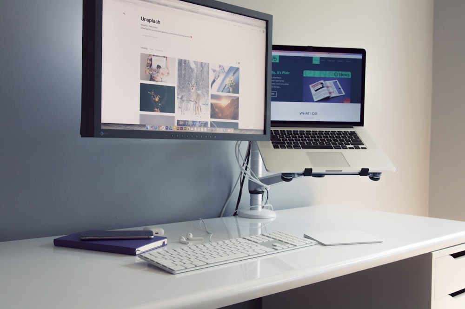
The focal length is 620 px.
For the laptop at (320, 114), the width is 1 foot.
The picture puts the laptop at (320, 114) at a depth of 6 feet.
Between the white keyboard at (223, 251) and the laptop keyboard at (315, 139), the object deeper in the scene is the laptop keyboard.
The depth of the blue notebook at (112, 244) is 4 feet.
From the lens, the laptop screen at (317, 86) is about 5 feet away.
